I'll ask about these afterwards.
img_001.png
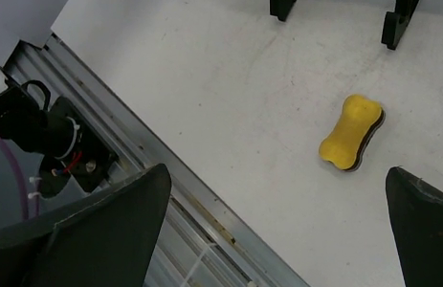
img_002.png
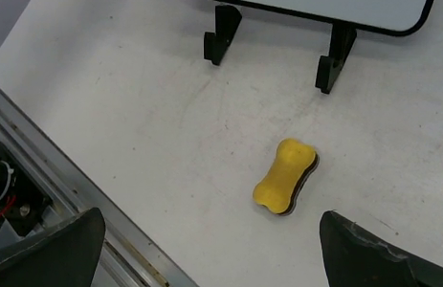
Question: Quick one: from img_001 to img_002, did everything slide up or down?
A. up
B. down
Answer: B.

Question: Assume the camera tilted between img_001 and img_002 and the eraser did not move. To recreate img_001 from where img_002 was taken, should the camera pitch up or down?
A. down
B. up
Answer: A.

